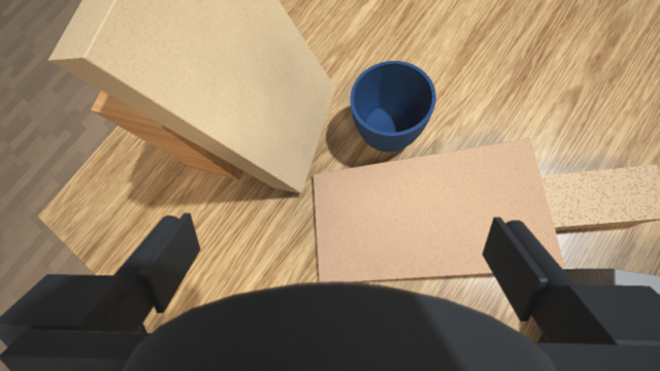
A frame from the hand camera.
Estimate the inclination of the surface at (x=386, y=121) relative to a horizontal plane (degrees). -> 0
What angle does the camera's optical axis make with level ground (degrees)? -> 73
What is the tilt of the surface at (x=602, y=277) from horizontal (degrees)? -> 90
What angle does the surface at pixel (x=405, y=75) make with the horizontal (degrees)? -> 88
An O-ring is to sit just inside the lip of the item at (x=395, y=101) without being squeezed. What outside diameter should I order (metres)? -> 0.06
